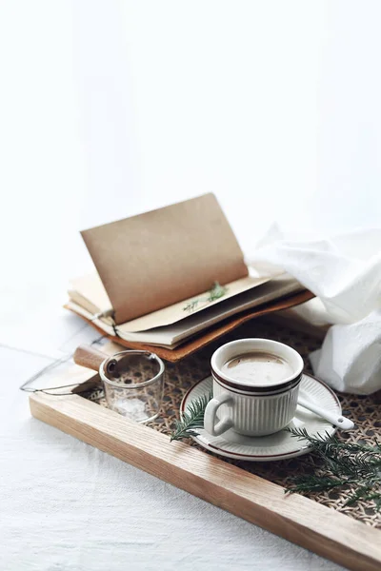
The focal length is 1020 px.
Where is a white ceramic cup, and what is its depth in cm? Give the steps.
Pixel: (250, 396)
Edge pixels: (212, 435), (292, 349)
Apparent size = sqrt((292 - 212)**2 + (435 - 349)**2) = 117 px
Real size ~ 10.0 cm
Distance = focal length * real size / apparent size = 1020 * 10.0 / 117 = 87.2 cm
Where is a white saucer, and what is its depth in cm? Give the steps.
Pixel: (273, 441)
Edge pixels: (193, 439), (340, 414)
Apparent size = sqrt((340 - 193)**2 + (439 - 414)**2) = 149 px
Real size ~ 12.9 cm
Distance = focal length * real size / apparent size = 1020 * 12.9 / 149 = 88.3 cm
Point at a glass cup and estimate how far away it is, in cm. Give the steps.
Pixel: (133, 383)
Edge pixels: (123, 351), (146, 422)
Apparent size = sqrt((146 - 123)**2 + (422 - 351)**2) = 75 px
Real size ~ 7.0 cm
Distance = focal length * real size / apparent size = 1020 * 7.0 / 75 = 95.2 cm
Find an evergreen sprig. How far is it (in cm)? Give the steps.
Pixel: (191, 419)
Edge pixels: (170, 441), (210, 392)
Apparent size = sqrt((210 - 170)**2 + (441 - 392)**2) = 63 px
Real size ~ 5.6 cm
Distance = focal length * real size / apparent size = 1020 * 5.6 / 63 = 90.7 cm
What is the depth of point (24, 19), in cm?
135.1
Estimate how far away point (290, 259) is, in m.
1.055
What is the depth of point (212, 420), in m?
0.868
